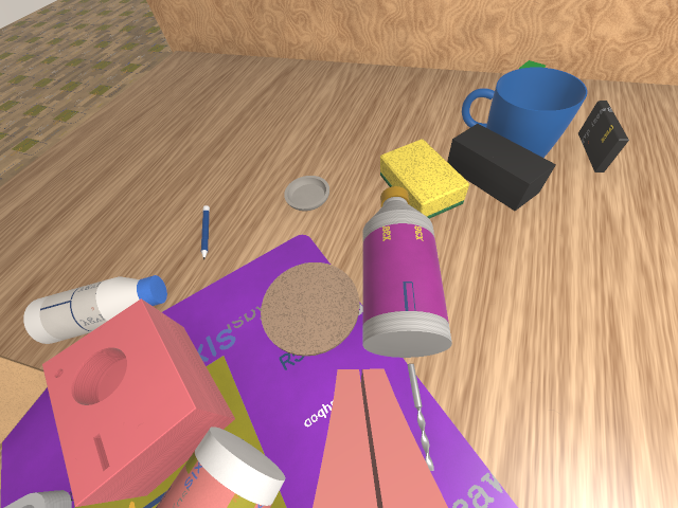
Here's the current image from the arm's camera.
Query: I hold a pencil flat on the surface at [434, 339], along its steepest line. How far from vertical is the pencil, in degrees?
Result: 1°
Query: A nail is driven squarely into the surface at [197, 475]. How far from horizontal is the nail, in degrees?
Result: 71°
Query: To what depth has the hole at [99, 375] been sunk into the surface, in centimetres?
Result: 2.6 cm
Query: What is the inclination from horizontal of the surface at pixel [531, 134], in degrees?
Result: 86°
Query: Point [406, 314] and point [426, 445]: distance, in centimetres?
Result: 10.2 cm
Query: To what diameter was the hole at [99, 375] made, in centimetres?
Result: 4.0 cm
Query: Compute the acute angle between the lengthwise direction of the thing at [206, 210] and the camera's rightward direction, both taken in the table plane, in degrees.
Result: 78°
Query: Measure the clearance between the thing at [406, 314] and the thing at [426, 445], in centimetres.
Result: 0.6 cm
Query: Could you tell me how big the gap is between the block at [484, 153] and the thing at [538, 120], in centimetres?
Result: 0.7 cm
